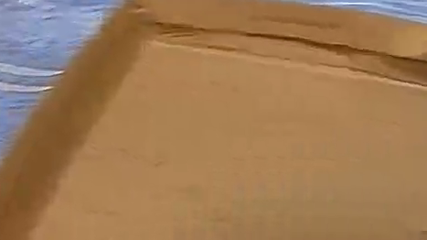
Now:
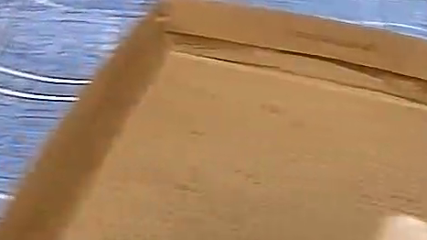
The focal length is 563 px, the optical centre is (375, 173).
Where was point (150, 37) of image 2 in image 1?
[125, 27]
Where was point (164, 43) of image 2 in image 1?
[138, 33]
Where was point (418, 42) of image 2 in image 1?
[382, 19]
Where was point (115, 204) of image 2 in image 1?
[91, 181]
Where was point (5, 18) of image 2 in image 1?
out of view
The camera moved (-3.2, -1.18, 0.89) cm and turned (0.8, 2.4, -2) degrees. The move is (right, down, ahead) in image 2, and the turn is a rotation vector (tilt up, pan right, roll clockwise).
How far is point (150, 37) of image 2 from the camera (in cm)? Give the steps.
Match in image 1: (125, 27)
Lens distortion: too large to triangulate
Estimated depth ~ 28.1 cm
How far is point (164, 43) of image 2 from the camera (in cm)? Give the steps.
Match in image 1: (138, 33)
Lens distortion: too large to triangulate
Estimated depth ~ 29.8 cm
